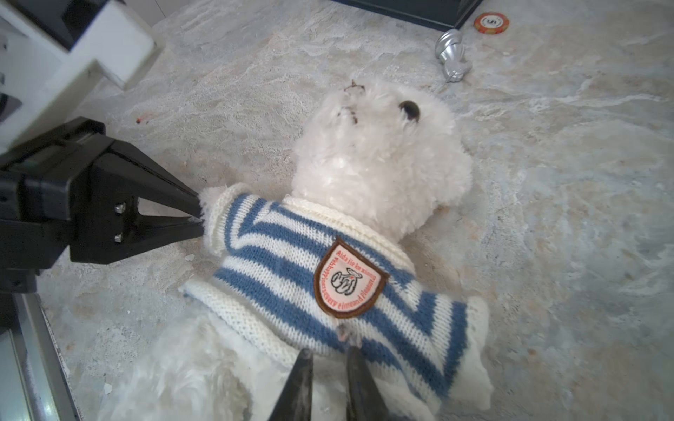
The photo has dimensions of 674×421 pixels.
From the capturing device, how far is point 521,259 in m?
0.189

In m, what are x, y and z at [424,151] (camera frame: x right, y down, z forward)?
(0.067, -0.046, 0.158)

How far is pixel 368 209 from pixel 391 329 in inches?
2.48

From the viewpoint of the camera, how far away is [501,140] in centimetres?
23.5

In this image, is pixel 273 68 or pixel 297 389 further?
pixel 273 68

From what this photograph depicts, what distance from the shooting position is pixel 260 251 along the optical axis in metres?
0.131

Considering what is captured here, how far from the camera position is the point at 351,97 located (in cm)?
15.6

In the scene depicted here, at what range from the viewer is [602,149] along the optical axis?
0.714ft

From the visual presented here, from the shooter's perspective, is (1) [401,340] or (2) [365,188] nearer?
(1) [401,340]

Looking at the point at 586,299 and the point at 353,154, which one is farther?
the point at 586,299

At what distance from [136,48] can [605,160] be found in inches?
14.06

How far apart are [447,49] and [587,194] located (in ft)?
0.639

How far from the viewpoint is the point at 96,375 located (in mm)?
197

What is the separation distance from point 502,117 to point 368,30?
0.216m

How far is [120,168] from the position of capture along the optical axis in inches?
5.48

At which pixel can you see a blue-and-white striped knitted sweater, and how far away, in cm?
(277,262), 12.6 cm

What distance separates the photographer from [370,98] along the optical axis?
15.6 cm

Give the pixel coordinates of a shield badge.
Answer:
(348, 282)

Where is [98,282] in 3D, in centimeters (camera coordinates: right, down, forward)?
(-22.1, 5.1, 23.2)

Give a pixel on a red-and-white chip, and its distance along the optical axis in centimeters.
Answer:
(491, 22), 30.2 centimeters
